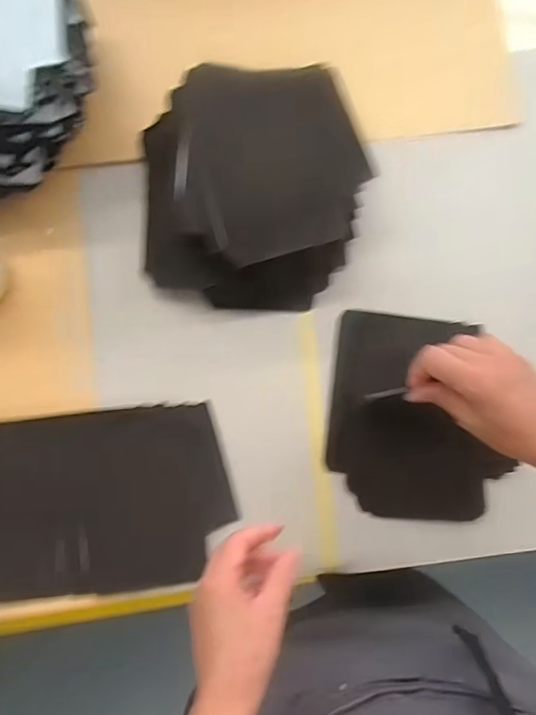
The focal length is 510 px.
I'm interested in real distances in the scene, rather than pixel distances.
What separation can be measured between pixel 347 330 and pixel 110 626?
4.141ft

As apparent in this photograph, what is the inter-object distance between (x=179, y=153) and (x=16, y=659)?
52.30 inches

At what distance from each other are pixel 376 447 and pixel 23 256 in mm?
412

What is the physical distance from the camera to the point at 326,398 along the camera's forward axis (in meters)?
0.529

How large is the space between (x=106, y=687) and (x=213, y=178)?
4.892 ft

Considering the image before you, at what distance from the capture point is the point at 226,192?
478 mm

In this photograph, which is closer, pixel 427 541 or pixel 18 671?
pixel 427 541

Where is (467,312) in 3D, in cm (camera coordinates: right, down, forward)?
(29.5, -6.7, 75.4)

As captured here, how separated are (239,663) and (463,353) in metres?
0.286

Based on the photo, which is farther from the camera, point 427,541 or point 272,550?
point 427,541

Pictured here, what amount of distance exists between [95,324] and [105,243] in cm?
8.4

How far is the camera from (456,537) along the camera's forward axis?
20.10 inches

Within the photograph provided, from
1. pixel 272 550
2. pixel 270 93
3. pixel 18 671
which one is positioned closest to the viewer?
pixel 272 550

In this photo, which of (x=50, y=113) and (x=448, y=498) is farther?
(x=448, y=498)

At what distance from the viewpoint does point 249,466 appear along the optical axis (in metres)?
0.517

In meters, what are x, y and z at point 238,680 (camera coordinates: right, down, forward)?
(-0.020, 0.223, 0.352)

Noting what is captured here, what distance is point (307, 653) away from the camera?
47.1 centimetres

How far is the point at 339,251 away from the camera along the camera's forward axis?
1.770 ft

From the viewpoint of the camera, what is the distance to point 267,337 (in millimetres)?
528

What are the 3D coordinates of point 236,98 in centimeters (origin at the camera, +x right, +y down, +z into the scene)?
(-3.0, -24.1, 47.5)

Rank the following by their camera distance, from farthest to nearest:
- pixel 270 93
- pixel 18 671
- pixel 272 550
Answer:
1. pixel 18 671
2. pixel 270 93
3. pixel 272 550

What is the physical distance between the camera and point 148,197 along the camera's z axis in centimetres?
52.1

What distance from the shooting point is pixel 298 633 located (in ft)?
1.632
